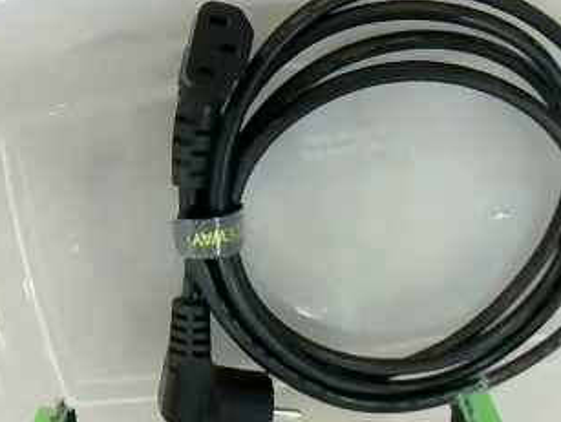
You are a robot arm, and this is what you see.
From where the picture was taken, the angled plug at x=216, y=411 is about 8.5 inches away.
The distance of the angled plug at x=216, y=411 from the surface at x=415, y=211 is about 3.9 inches.
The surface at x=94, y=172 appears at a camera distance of 8.6 inches.
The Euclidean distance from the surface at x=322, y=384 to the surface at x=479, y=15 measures 5.4 inches.
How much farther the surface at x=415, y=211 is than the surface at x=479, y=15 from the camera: 1.5 inches.
